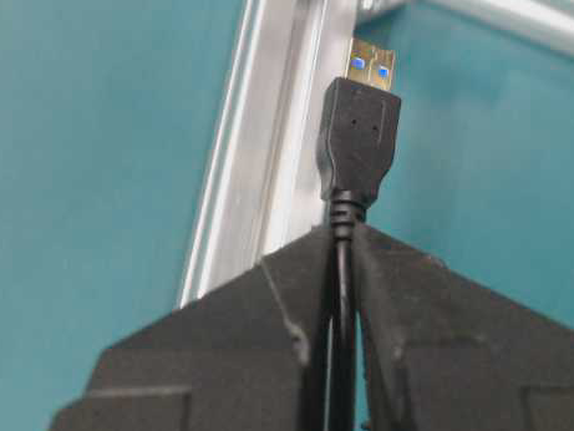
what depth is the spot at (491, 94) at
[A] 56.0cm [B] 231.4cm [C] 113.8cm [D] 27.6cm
D
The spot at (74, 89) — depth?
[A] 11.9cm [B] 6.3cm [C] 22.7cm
C
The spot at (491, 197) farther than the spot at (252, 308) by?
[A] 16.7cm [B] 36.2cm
A
